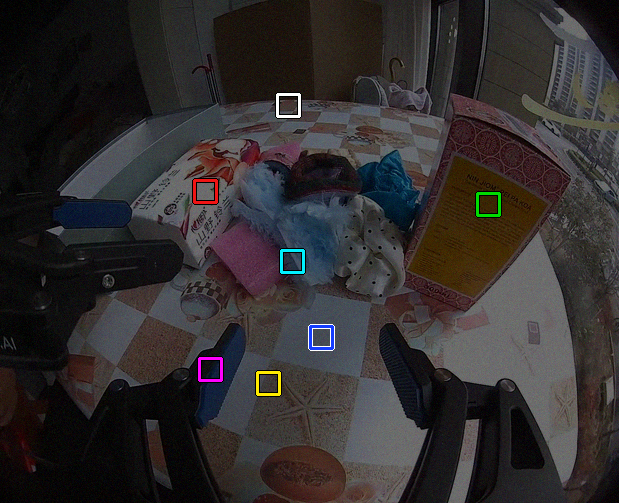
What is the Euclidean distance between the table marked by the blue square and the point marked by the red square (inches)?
6 inches.
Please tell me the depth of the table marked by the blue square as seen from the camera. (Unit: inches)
7 inches.
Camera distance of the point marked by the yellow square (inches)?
6 inches.
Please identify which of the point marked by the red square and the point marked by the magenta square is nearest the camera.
The point marked by the magenta square.
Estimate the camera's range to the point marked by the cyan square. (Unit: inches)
7 inches.
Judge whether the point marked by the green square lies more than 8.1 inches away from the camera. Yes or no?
No.
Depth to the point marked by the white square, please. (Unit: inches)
19 inches.
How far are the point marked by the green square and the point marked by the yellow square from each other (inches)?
7 inches.
